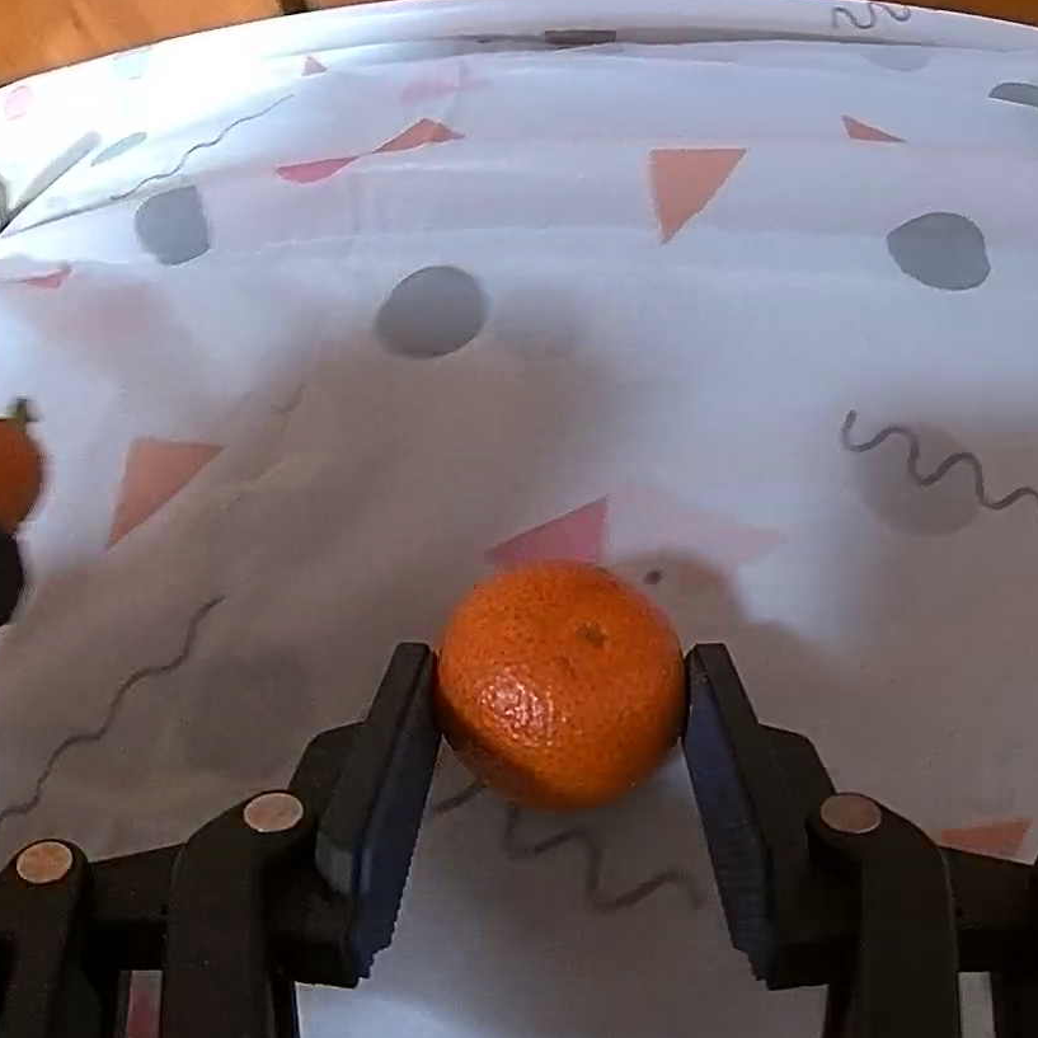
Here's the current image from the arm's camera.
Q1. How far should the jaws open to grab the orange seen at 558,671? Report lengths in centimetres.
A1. 3.6

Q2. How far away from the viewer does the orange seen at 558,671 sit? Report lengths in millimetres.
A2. 104

